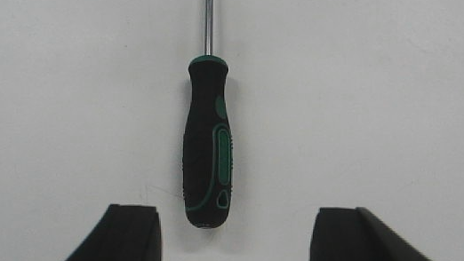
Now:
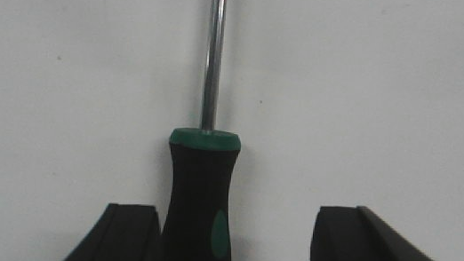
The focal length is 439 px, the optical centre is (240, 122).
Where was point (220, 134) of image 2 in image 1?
[216, 57]
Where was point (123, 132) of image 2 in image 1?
[161, 77]
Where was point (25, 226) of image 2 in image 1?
[104, 136]
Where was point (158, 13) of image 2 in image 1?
[177, 15]
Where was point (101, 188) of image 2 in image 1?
[149, 109]
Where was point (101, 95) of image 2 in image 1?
[148, 59]
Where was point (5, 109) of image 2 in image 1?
[94, 72]
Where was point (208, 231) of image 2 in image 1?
[213, 105]
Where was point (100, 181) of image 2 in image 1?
[148, 105]
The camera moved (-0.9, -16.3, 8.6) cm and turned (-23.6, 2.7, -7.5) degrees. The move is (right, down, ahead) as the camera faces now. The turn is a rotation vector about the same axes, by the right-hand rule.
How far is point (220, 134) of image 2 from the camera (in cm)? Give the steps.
Same point in image 1: (216, 57)
Lens distortion: small
Without the rotation = (216, 57) rotated by (23.6, -2.7, 7.5) degrees = (213, -157)
Disparity in y = -157 - 134 = -291 px
Pixels from centre = -157 - 122 = -279 px
Depth = (focal length · move down - pixels from centre · move ahead) / disparity = (439 · (-16.3) - (-279) · 8.6) / (-291) = (-7155.7 - (-2399.4)) / (-291) = -4756.3 / (-291) = 16.3 cm
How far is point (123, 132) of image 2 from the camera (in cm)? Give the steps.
Same point in image 1: (161, 77)
Lens distortion: small
Without the rotation = (161, 77) rotated by (23.6, -2.7, 7.5) degrees = (147, -141)
Disparity in y = -141 - 132 = -273 px
Pixels from centre = -141 - 122 = -263 px
Depth = (focal length · move down - pixels from centre · move ahead) / disparity = (439 · (-16.3) - (-263) · 8.6) / (-273) = (-7155.7 - (-2261.8)) / (-273) = -4893.9 / (-273) = 17.9 cm
